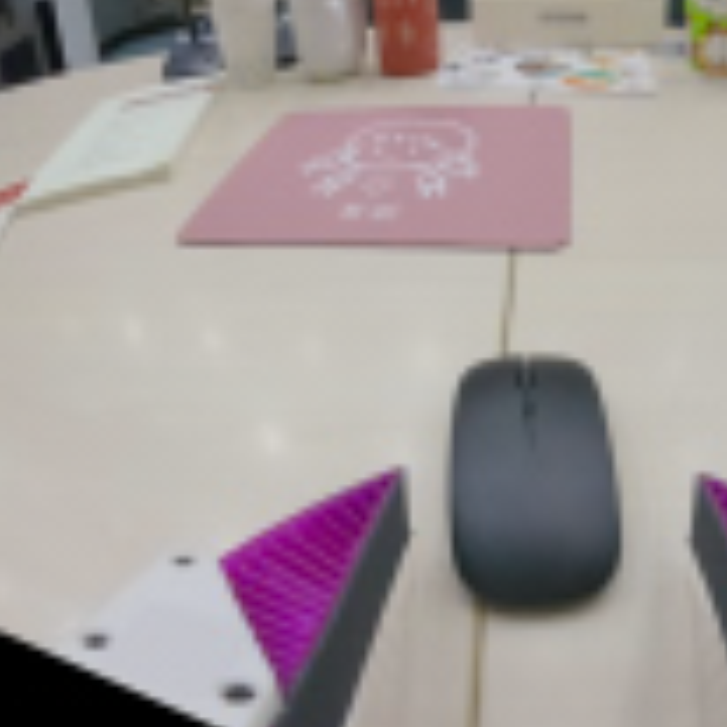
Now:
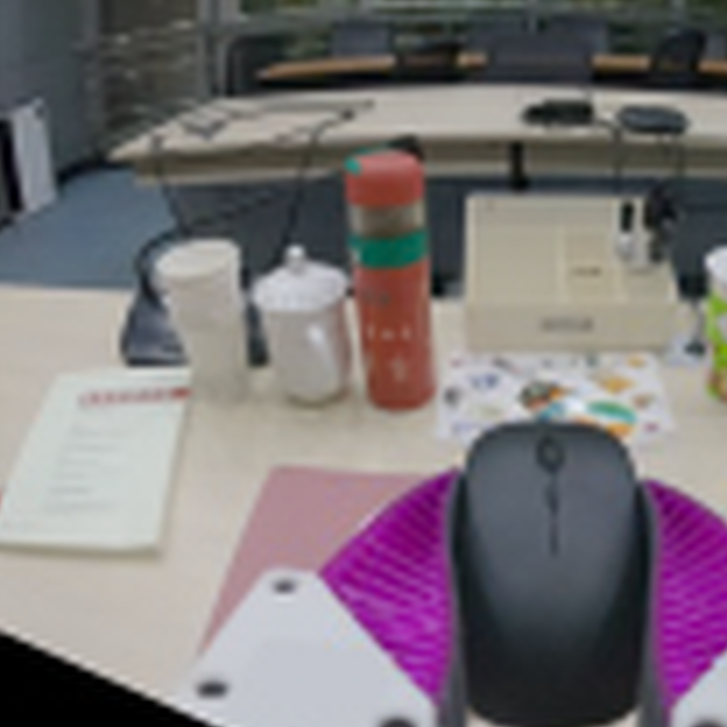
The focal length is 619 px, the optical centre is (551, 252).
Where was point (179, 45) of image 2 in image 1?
out of view
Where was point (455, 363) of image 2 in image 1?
[460, 52]
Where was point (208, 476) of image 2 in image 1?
[227, 127]
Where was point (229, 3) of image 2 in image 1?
out of view
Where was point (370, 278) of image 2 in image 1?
out of view
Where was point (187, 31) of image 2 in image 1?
out of view
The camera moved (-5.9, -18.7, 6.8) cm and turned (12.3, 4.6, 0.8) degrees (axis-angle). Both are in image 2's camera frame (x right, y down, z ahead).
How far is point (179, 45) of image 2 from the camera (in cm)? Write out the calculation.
Same point in image 1: out of view, so can't triangulate
Depth by eye ≈ 433.4 cm
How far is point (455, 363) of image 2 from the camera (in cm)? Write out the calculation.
Same point in image 1: (460, 52)
Lens distortion: too large to triangulate
Depth by eye ≈ 61.0 cm
